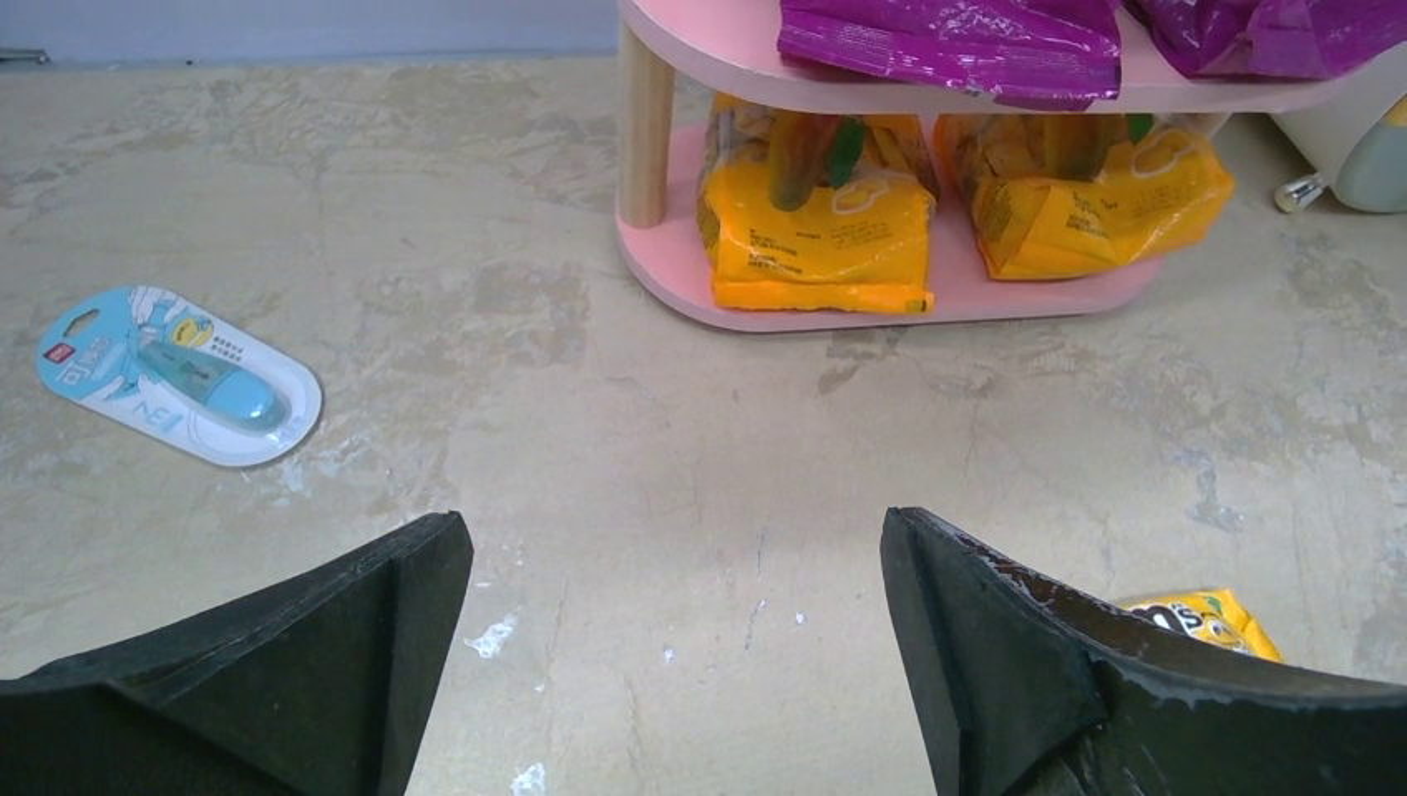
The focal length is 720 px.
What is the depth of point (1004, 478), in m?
0.43
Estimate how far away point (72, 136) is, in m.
0.48
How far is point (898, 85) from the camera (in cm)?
28.8
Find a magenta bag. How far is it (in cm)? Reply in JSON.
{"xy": [1027, 50], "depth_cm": 26.5}
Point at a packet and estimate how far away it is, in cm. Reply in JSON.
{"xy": [153, 364], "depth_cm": 38.7}
